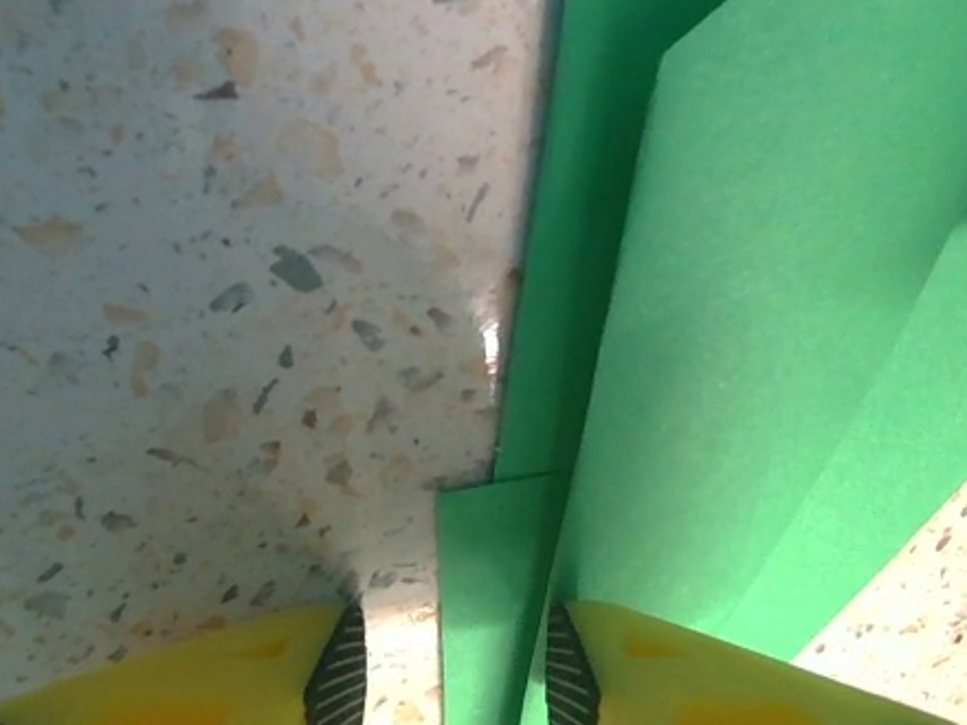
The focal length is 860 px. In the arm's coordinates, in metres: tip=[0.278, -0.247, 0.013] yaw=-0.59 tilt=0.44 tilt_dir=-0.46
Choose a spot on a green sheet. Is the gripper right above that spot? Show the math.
Green sheet: pixel (893, 143)
Where the gripper would land: (439, 616)
Error right in the image ~ 0.051 m
Error up in the image ~ 0.050 m
Image right, in the arm's axes = (cos(yaw), sin(yaw)) = (cos(-0.59), sin(-0.59)) = (0.831, -0.556)
Image up, in the arm's axes = (-sin(yaw), cos(yaw)) = (0.556, 0.831)
Move = error right * image right + error up * image up = 0.051 * (0.831, -0.556) + 0.050 * (0.556, 0.831) = (0.070, 0.013) m
Goal = tip + move = (0.278, -0.247) + (0.070, 0.013) = (0.348, -0.234) m
Length of the move = sqrt(0.070**2 + 0.013**2) = 0.071 m
Lined up (within 0.02 m)? 0.071 >= 0.02, so no
